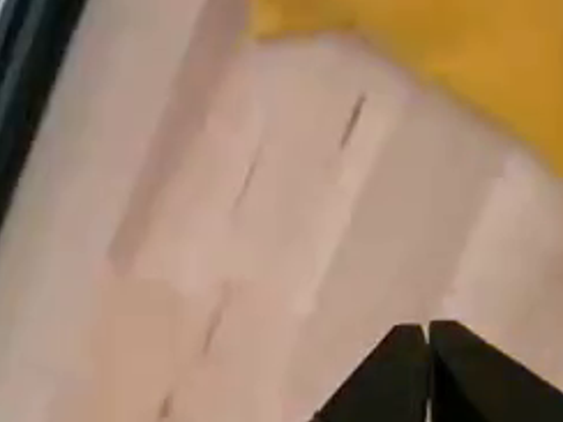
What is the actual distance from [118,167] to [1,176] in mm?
53

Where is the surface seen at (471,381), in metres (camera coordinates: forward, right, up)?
(0.081, 0.021, -0.019)

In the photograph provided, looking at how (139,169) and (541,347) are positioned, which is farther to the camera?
(139,169)

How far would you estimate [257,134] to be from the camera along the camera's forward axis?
0.28 meters

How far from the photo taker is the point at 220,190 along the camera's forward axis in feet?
0.94

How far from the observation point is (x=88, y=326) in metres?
0.31

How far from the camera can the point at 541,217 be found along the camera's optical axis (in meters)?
0.24

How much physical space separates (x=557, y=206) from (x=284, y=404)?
12.0 centimetres

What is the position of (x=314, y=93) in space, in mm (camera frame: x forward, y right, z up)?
(274, 13, 43)

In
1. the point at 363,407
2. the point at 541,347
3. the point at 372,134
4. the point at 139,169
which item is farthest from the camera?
the point at 139,169

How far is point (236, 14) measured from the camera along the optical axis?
28.9 centimetres

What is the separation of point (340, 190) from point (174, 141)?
0.07 metres

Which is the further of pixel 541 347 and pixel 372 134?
pixel 372 134

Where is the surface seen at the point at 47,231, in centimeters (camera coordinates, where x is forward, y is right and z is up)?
(31.9, -9.5, -0.9)

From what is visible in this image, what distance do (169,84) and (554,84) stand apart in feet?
0.48

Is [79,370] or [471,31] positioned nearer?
[471,31]

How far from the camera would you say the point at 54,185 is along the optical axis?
0.32m

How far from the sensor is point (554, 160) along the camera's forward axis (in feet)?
0.78

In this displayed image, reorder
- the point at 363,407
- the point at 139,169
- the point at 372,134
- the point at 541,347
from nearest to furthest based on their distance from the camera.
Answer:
the point at 363,407 < the point at 541,347 < the point at 372,134 < the point at 139,169

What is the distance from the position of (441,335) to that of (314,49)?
7.54 inches

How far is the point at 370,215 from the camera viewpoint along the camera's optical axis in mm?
263

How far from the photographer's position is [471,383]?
81mm

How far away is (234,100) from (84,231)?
83 mm
